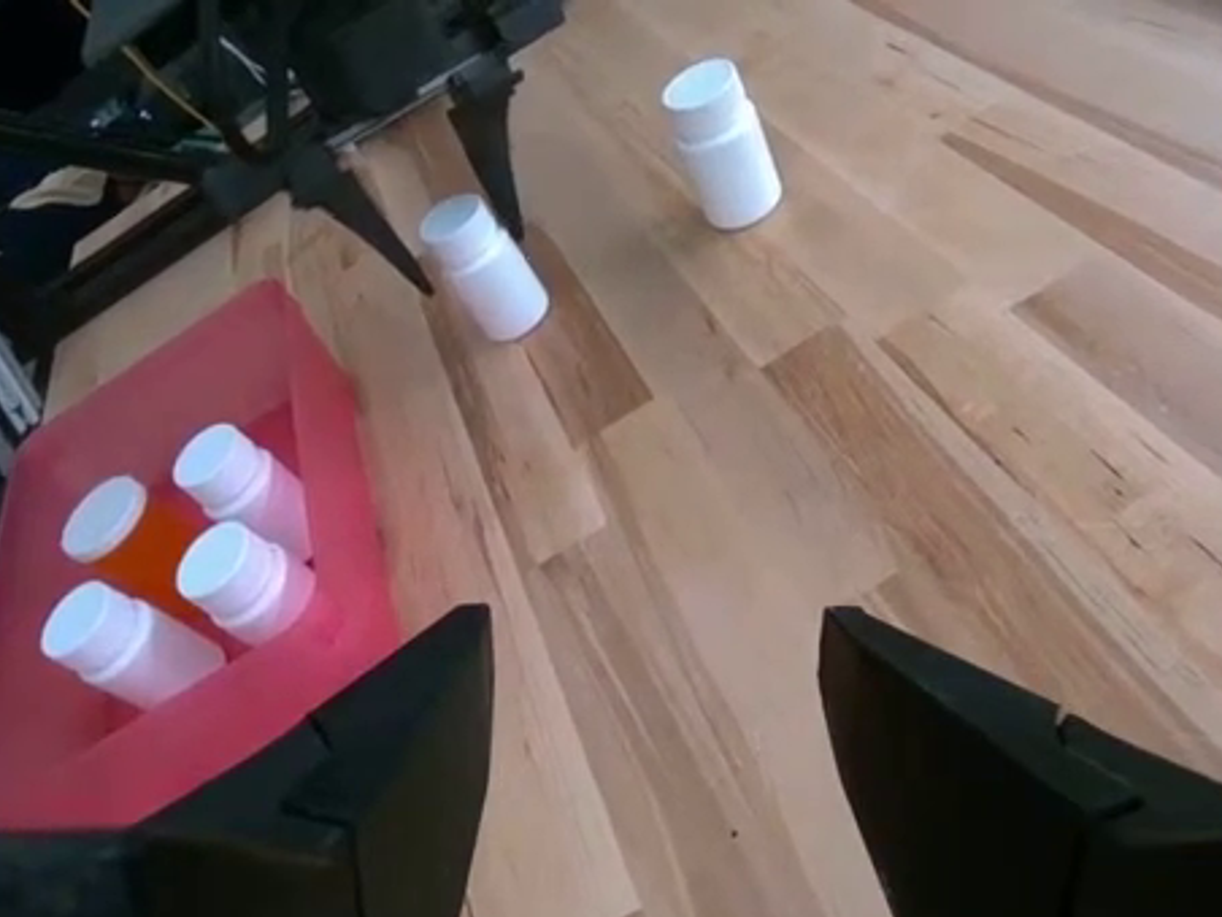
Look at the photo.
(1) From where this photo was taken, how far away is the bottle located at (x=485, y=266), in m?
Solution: 0.433 m
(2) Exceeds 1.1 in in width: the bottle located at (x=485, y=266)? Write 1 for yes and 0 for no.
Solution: 1
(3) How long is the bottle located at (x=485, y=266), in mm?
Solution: 77 mm
